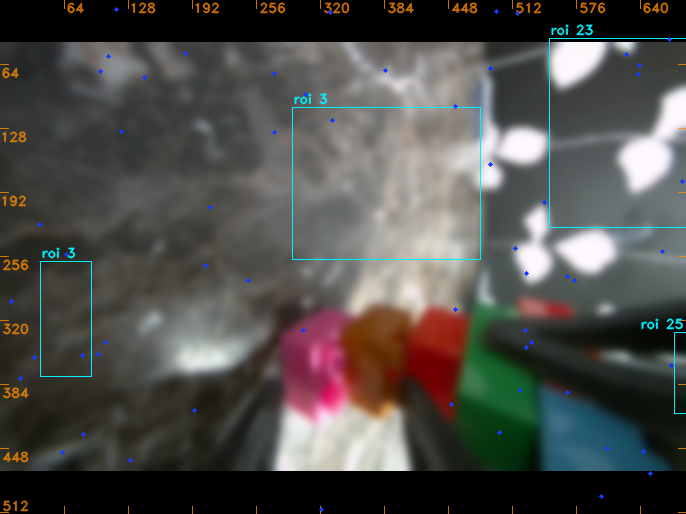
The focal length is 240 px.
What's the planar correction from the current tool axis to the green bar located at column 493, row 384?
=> Right 1.8 inches, then up 0.9 inches
